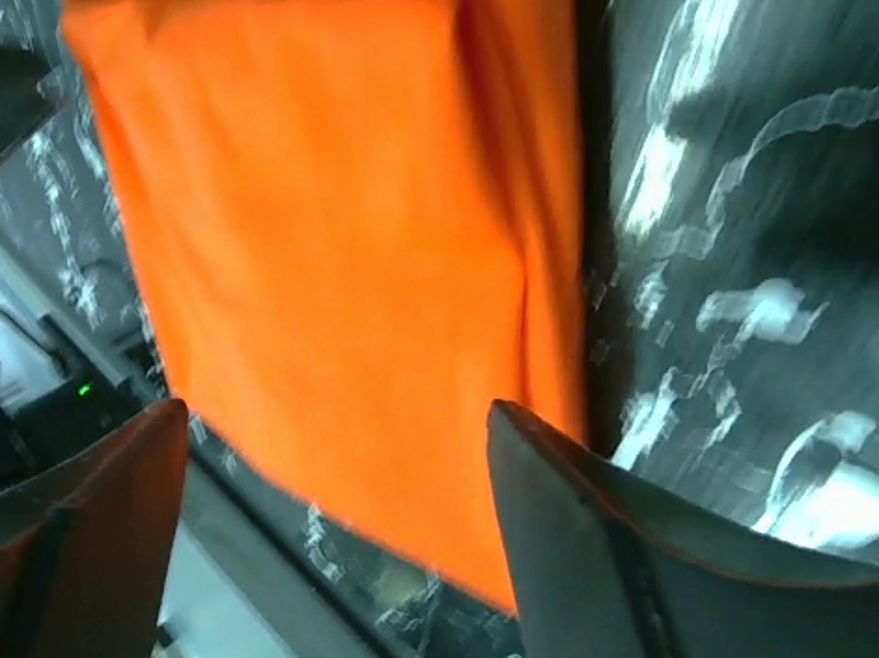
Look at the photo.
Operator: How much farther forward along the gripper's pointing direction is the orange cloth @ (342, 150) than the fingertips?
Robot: 7 centimetres.
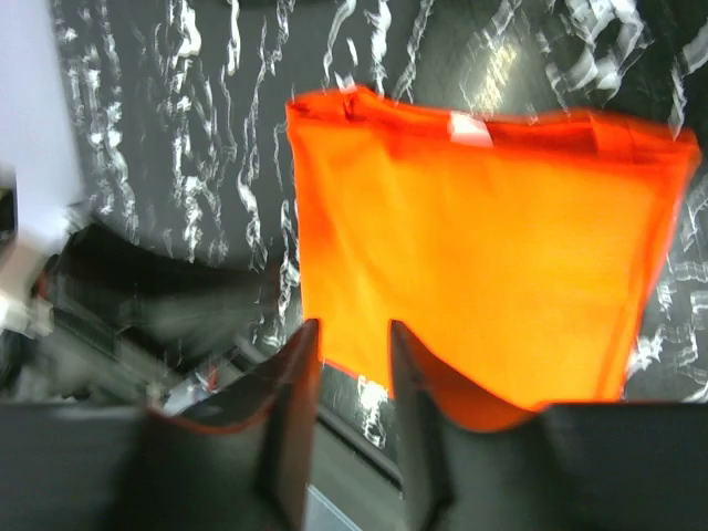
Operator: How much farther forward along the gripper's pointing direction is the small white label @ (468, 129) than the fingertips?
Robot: 13 centimetres.
